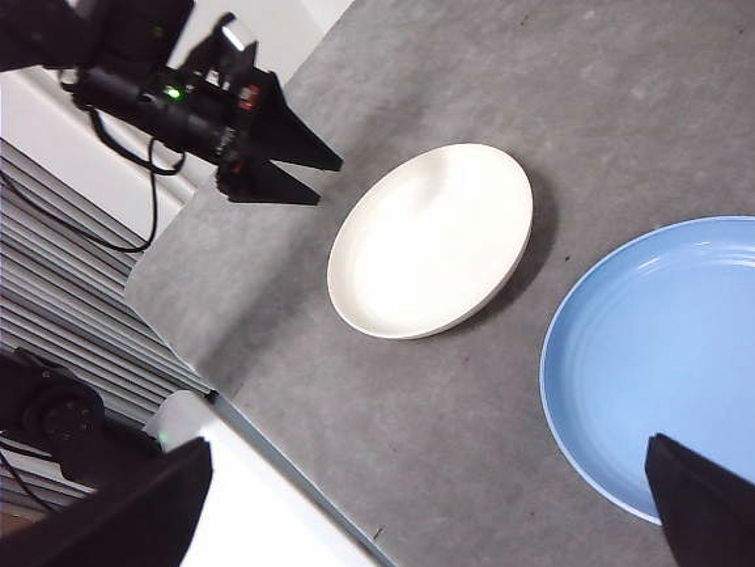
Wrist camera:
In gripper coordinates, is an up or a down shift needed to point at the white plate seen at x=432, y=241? down
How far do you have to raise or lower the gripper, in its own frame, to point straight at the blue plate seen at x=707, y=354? 3.3 in down
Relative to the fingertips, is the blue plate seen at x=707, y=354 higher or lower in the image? higher
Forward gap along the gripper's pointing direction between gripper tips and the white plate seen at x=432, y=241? 16.2 in
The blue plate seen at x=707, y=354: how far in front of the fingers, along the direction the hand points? 8.8 in
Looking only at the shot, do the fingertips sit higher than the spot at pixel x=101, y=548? yes
